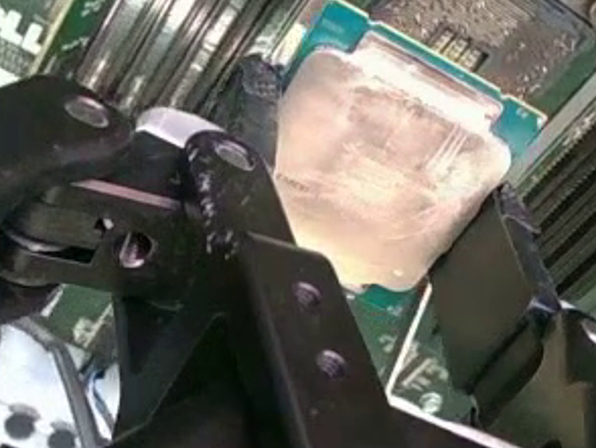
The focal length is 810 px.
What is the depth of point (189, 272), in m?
0.11
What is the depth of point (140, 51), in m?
0.20
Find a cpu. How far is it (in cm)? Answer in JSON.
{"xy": [384, 169], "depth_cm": 14.3}
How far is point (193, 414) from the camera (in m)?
0.07
